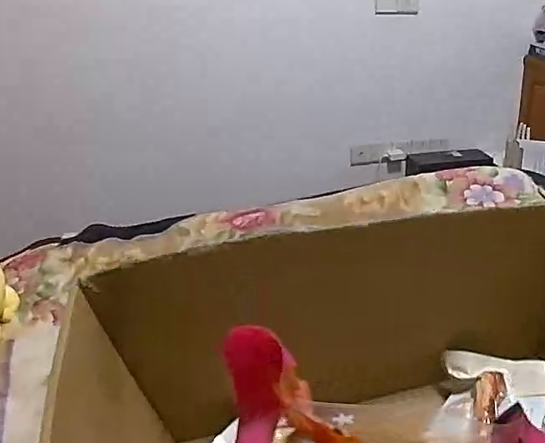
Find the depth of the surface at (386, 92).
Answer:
195cm
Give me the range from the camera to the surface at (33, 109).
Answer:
169cm
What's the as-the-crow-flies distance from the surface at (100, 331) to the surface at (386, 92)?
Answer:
186cm
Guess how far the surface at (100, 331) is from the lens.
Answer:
25cm
